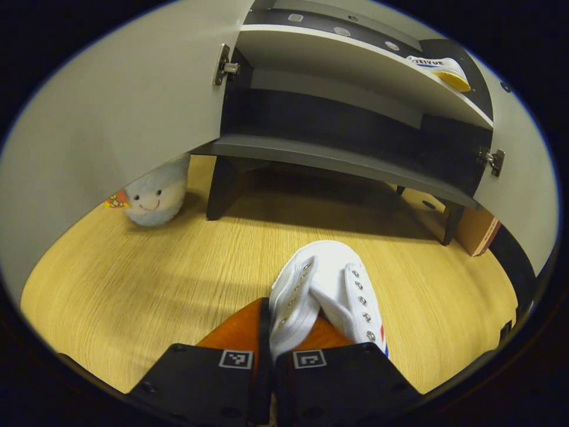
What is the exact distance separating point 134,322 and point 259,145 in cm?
27.1

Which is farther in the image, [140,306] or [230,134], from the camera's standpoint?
[230,134]

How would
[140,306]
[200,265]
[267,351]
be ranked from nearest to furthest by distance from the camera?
[267,351] → [140,306] → [200,265]

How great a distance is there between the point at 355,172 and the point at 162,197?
0.861 ft

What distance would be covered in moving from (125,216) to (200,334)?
0.856 ft

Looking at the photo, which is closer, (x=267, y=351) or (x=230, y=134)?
(x=267, y=351)

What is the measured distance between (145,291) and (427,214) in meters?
0.624

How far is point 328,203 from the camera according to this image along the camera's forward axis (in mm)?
376

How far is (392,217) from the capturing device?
373 mm

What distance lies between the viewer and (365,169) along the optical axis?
8.94 inches

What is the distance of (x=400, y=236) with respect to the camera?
0.318 m

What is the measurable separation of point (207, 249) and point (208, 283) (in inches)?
2.23

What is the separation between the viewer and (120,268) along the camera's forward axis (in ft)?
0.537

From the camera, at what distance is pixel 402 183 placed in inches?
9.22

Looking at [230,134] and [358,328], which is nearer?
[358,328]

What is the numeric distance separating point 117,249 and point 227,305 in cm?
18.4

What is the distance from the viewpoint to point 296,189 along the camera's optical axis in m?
0.404

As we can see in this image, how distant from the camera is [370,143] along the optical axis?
1.397 ft

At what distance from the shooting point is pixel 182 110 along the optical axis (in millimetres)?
117

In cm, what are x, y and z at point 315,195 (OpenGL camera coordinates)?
(6.6, 4.3, -39.5)

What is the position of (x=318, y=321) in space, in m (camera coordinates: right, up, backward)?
(0.021, -0.073, -0.095)

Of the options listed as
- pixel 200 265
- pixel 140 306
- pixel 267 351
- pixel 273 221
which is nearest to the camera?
pixel 267 351

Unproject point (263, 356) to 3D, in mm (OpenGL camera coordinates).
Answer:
(-8, -74, -63)
